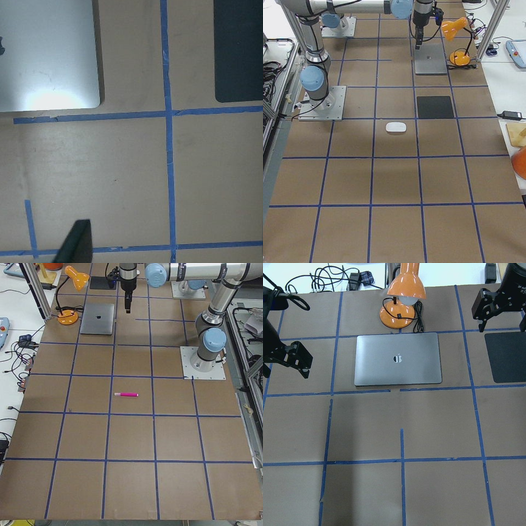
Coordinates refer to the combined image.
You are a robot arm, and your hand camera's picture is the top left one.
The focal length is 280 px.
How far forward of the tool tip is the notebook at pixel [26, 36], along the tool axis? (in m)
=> 0.280
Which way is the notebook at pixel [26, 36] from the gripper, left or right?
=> left
